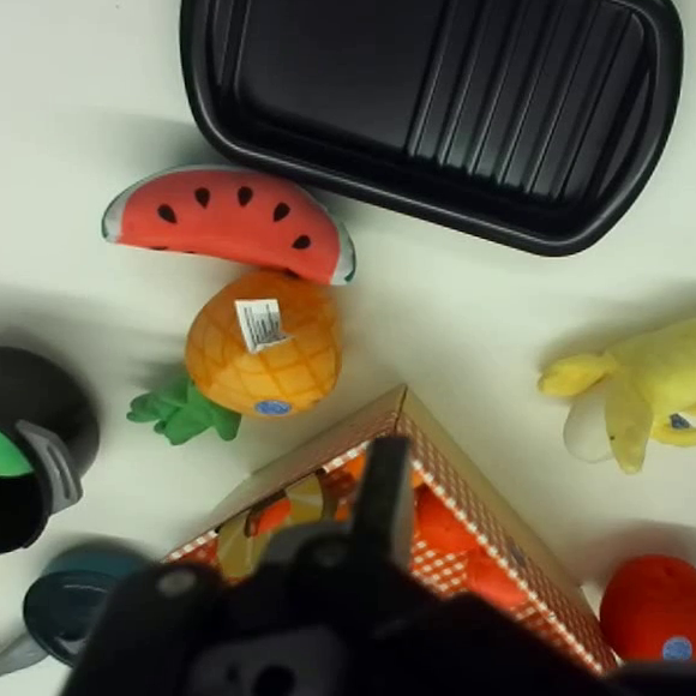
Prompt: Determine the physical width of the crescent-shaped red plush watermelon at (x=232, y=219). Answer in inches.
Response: 2.0 in or so.

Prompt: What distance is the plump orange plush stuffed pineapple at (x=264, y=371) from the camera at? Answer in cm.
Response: Roughly 47.4 cm.

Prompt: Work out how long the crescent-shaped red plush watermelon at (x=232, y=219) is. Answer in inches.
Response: Somewhere around 4.8 in.

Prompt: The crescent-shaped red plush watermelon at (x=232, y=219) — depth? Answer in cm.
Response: Approximately 47.8 cm.

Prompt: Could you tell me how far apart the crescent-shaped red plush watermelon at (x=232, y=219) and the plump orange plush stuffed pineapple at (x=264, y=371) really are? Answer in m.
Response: ~0.085 m

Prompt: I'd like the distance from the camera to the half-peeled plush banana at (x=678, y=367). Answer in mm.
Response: Maybe 511 mm.

